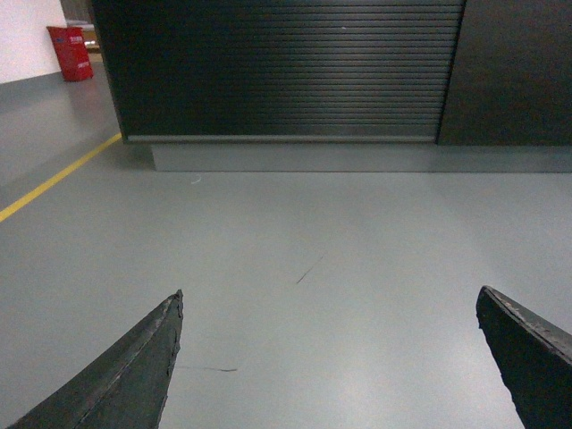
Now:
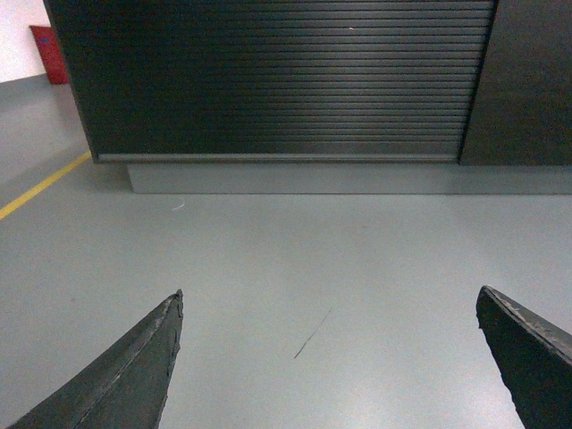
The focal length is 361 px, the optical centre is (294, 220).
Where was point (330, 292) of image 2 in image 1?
[325, 243]
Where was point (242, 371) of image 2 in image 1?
[255, 294]
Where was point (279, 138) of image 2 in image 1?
[283, 121]
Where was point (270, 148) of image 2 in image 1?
[275, 130]
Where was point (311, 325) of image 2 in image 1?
[309, 265]
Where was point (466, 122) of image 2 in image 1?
[442, 108]
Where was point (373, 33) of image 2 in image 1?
[362, 32]
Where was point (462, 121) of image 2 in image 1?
[438, 107]
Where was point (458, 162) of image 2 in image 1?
[436, 142]
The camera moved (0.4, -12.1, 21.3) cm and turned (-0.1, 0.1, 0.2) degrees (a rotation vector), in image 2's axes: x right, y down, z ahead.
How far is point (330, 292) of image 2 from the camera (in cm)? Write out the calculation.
Same point in image 1: (325, 243)
Lens distortion: small
Without the rotation = (325, 243) rotated by (0.1, -0.1, -0.2) degrees = (324, 242)
Parallax in y = 242 − 292 = -50 px
Pixels from centre = 242 − 220 = 22 px
Depth = (focal length × move down − pixels from centre × move ahead) ÷ parallax = (361 × (-12.1) − 22 × 21.3) ÷ (-50) = (-4368.1 − 468.6) ÷ (-50) = -4836.7 ÷ (-50) = 96.7 cm
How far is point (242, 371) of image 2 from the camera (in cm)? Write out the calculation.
Same point in image 1: (255, 294)
Lens distortion: small
Without the rotation = (255, 294) rotated by (0.1, -0.1, -0.2) degrees = (255, 293)
Parallax in y = 293 − 371 = -78 px
Pixels from centre = 293 − 220 = 73 px
Depth = (focal length × move down − pixels from centre × move ahead) ÷ parallax = (361 × (-12.1) − 73 × 21.3) ÷ (-78) = (-4368.1 − 1554.9) ÷ (-78) = -5923 ÷ (-78) = 75.9 cm
